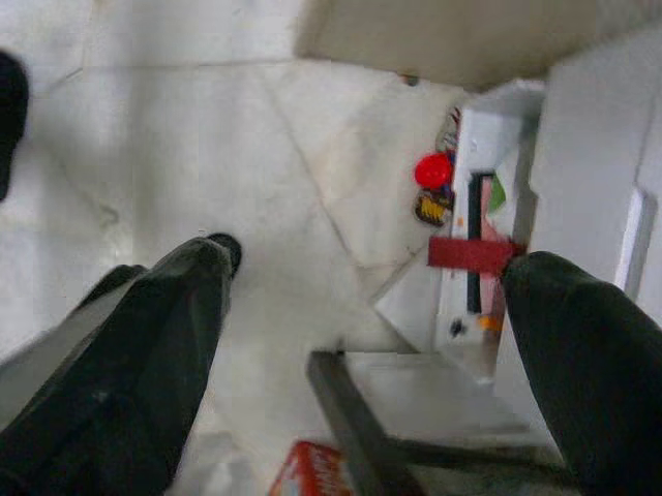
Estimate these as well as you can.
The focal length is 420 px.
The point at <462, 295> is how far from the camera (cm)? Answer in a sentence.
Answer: It's roughly 59.6 cm from the lens.
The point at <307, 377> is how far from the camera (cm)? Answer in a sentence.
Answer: It's roughly 66.5 cm from the lens.
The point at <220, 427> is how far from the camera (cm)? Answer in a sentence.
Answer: It's roughly 65.4 cm from the lens.
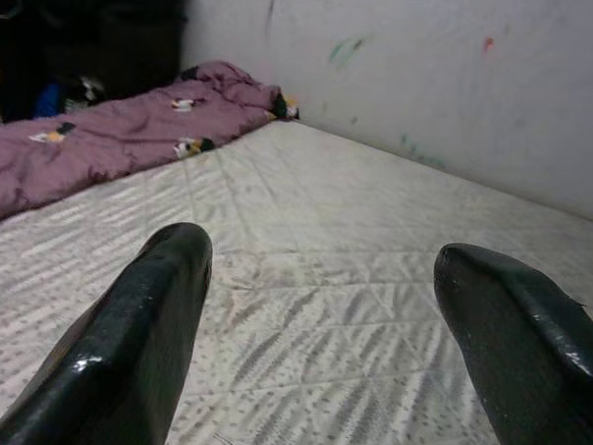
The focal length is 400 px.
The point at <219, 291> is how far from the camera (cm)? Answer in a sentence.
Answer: It's roughly 65.6 cm from the lens.
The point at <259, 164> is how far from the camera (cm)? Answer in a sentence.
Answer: It's roughly 111.8 cm from the lens.
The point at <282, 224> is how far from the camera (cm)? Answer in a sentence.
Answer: It's roughly 86.7 cm from the lens.
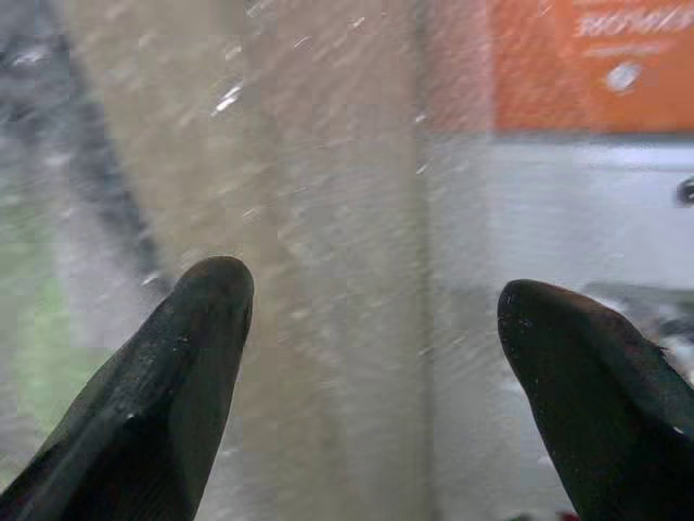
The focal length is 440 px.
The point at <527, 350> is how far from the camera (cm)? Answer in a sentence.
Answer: It's roughly 9.1 cm from the lens.
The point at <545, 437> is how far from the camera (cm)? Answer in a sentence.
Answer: It's roughly 8.3 cm from the lens.
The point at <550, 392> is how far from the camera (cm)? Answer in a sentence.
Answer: It's roughly 8.1 cm from the lens.
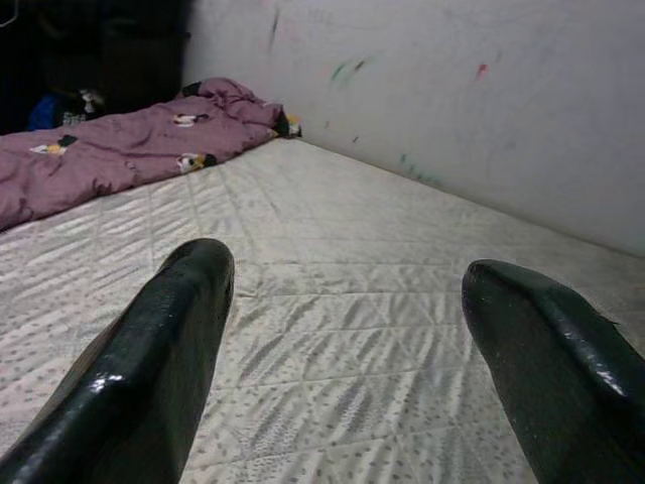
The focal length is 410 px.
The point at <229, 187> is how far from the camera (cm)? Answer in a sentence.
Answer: It's roughly 108.8 cm from the lens.
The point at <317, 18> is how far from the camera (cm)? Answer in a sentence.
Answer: It's roughly 140.5 cm from the lens.
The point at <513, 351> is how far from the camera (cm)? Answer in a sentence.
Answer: It's roughly 8.0 cm from the lens.
